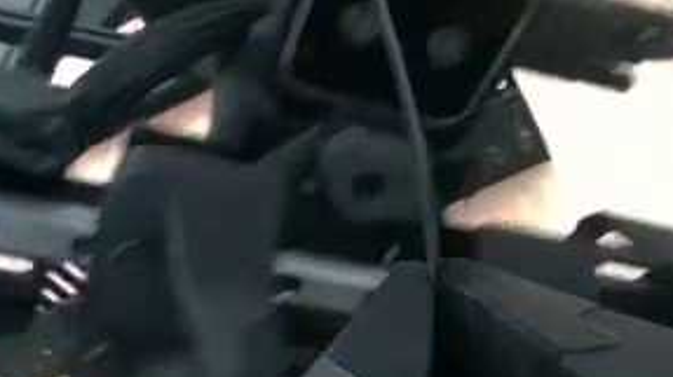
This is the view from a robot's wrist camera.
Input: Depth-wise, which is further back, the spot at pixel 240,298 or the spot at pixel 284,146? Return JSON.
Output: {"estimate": "spot at pixel 284,146"}
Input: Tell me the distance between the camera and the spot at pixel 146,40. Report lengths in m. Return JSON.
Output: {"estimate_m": 0.160}
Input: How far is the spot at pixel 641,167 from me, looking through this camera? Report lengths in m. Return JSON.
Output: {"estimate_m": 0.343}
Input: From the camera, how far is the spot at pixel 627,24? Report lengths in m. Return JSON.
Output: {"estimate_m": 0.171}
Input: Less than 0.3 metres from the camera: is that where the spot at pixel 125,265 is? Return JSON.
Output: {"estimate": true}
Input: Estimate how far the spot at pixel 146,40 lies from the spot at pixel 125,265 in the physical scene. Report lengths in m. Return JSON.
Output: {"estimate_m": 0.049}
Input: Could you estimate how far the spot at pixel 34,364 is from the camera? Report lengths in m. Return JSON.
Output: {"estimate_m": 0.461}
